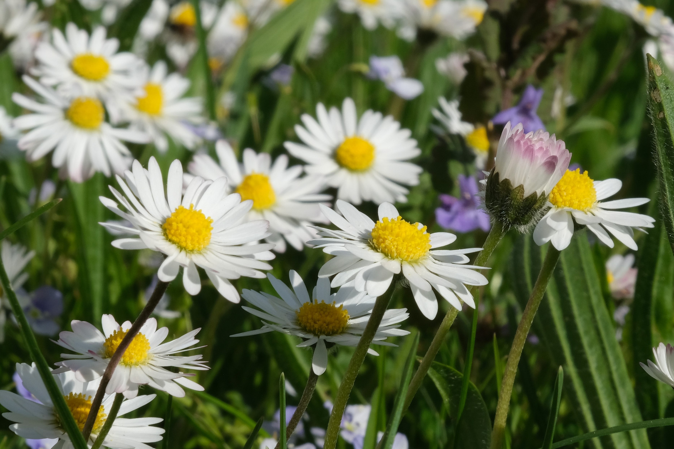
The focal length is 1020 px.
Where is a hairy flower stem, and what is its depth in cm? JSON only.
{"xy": [451, 318], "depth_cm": 13.2}
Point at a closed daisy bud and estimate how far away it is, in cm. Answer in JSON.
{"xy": [524, 176], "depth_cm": 13.2}
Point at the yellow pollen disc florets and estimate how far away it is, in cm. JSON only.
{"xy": [400, 239], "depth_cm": 13.1}
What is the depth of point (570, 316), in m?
0.170
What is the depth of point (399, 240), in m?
0.131
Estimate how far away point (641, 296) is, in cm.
17.6
